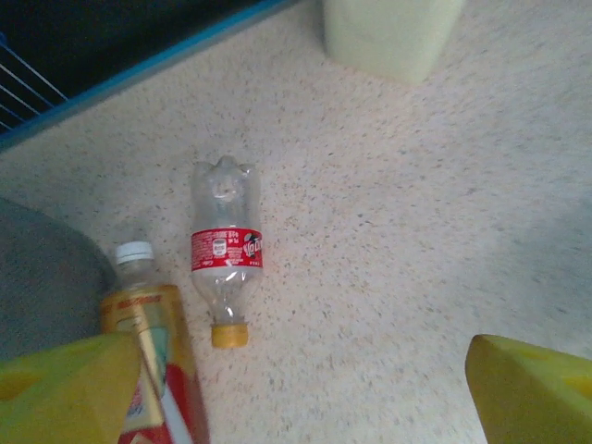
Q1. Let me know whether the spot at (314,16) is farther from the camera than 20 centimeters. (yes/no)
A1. yes

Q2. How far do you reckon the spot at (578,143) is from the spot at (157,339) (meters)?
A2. 0.420

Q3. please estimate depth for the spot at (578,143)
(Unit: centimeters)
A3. 34.5

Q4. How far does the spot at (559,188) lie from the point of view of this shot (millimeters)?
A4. 336

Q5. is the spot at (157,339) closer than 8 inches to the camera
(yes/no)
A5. no

